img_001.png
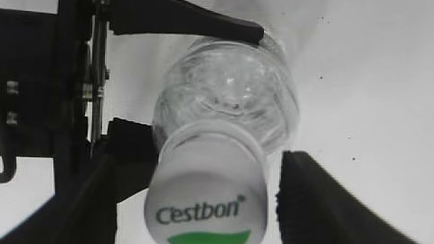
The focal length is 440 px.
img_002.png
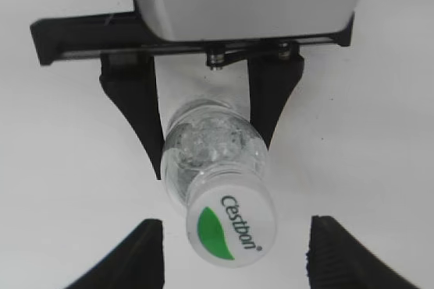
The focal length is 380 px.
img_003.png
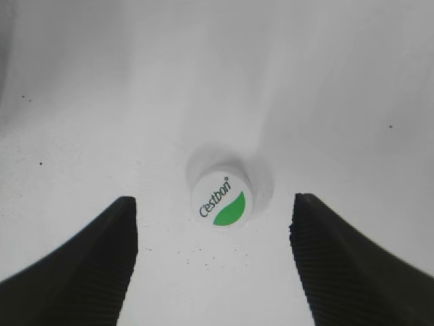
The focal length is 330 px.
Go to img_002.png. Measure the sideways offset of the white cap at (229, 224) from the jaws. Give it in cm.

left 0.3 centimetres

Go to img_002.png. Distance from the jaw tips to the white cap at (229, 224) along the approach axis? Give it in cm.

0.9 centimetres

